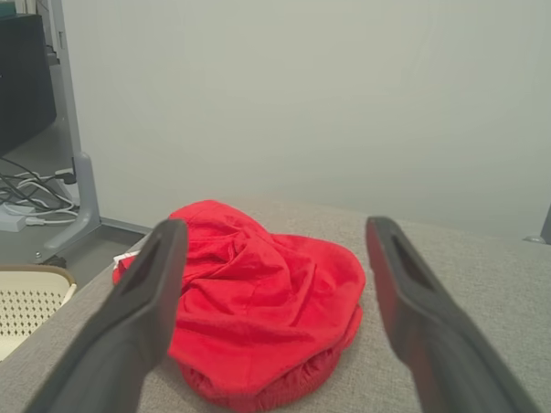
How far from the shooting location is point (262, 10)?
76.1cm

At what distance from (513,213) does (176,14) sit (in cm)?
70.1

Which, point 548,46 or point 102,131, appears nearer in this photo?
point 548,46

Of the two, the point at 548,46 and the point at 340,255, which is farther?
the point at 548,46

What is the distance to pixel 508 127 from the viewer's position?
2.368ft

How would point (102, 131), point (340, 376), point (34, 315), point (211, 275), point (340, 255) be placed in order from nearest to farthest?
point (340, 376) < point (211, 275) < point (340, 255) < point (34, 315) < point (102, 131)

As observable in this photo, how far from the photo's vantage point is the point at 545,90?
681mm

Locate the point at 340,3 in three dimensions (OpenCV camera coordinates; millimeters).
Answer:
(105, -331, 718)

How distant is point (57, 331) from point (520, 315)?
37.7 centimetres

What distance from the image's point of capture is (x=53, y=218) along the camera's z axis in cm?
117.6

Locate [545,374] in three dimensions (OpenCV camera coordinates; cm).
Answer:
(19.0, 11.8, 31.0)

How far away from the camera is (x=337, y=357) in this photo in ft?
0.950

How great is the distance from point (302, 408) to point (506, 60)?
24.85 inches

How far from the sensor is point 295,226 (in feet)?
1.688

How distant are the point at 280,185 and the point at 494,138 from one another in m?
0.398

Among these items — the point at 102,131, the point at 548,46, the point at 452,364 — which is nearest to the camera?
the point at 452,364

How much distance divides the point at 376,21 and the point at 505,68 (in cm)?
21.5

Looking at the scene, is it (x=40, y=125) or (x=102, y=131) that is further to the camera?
(x=40, y=125)

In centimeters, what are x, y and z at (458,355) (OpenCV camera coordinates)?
(2.8, 2.3, 6.9)

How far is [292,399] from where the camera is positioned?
11.17 inches

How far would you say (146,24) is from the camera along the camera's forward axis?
83.5 cm

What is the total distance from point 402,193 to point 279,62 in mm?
327

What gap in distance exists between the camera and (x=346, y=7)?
719 millimetres
